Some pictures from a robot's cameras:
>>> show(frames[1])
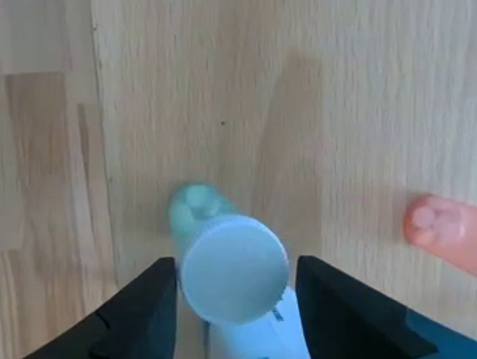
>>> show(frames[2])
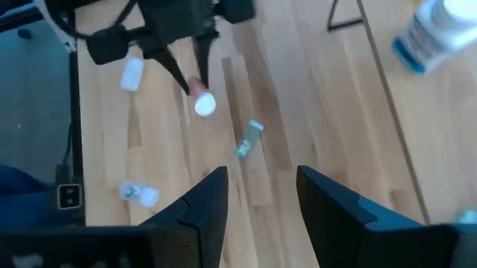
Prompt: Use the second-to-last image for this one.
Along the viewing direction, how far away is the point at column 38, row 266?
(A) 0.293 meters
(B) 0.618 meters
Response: A

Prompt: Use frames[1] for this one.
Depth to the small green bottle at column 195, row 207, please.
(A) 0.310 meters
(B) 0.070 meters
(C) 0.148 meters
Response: C

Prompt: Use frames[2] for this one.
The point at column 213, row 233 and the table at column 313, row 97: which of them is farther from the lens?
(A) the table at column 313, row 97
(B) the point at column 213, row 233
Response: A

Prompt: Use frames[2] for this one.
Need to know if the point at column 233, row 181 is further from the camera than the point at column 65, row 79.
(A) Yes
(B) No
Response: B

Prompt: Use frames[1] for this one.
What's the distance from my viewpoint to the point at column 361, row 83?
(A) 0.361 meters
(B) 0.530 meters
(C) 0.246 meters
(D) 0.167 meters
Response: D

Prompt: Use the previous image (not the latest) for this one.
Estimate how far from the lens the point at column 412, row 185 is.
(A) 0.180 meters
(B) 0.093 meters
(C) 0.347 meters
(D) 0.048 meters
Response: A

